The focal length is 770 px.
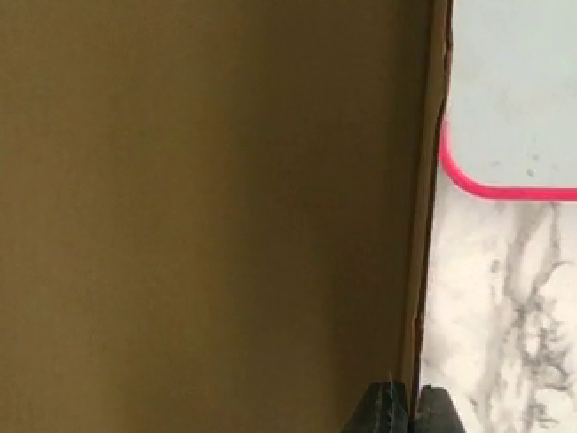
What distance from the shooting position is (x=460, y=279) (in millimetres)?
404

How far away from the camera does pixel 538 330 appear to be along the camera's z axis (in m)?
0.45

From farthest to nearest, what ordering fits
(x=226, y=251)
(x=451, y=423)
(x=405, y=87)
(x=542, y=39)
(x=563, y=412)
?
(x=563, y=412), (x=542, y=39), (x=226, y=251), (x=405, y=87), (x=451, y=423)

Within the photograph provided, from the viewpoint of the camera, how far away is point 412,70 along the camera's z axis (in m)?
0.17

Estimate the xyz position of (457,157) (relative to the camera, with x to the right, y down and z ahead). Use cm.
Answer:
(7.4, -2.6, 33.6)

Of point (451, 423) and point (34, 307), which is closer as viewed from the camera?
point (451, 423)

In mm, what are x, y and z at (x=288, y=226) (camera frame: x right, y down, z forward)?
(1, 3, 187)

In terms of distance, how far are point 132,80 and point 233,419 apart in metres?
0.09

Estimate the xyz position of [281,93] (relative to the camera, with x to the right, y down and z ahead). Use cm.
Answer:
(-0.1, -2.8, 18.3)

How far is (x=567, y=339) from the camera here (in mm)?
464

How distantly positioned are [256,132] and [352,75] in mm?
27

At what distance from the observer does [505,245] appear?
1.361ft

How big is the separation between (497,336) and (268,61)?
0.973 feet

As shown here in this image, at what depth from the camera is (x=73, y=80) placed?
0.20 metres

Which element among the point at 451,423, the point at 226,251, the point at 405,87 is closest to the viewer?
the point at 451,423

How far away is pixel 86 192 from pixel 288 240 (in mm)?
51

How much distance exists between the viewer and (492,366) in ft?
1.43

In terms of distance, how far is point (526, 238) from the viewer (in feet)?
1.38

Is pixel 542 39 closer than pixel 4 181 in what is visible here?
No

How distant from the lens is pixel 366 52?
0.570ft

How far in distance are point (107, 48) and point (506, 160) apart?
0.19 metres
